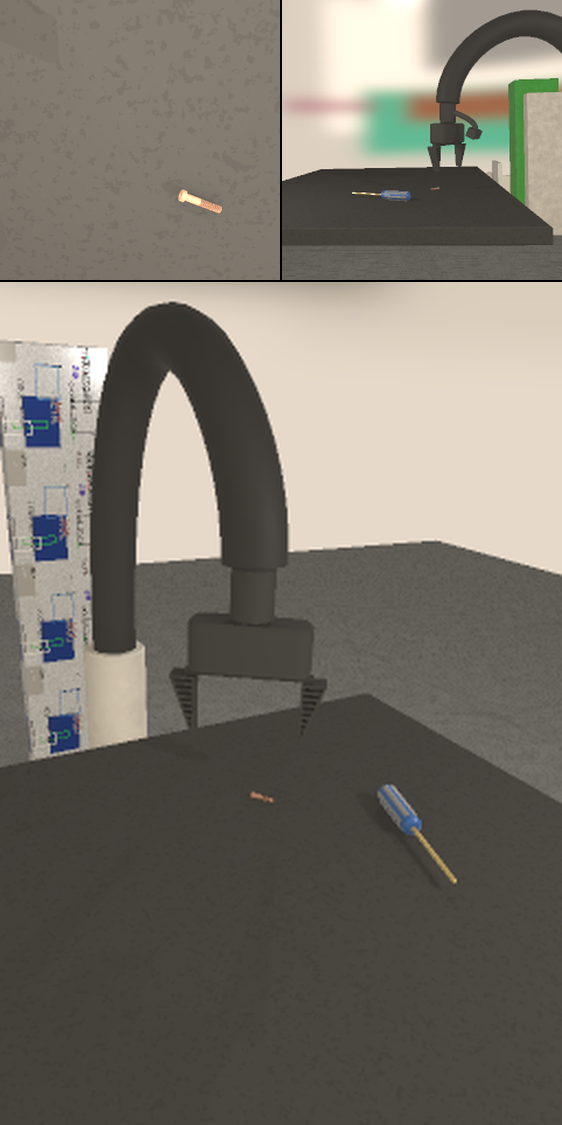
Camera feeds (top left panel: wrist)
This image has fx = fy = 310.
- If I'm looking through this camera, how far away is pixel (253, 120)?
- Around 145 mm.
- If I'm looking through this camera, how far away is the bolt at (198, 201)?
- Around 162 mm.
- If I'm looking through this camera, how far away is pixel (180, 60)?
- Around 135 mm.
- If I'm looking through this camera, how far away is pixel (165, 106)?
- Around 145 mm.
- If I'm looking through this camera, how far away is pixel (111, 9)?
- Around 129 mm.
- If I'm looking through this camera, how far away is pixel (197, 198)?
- Around 163 mm.
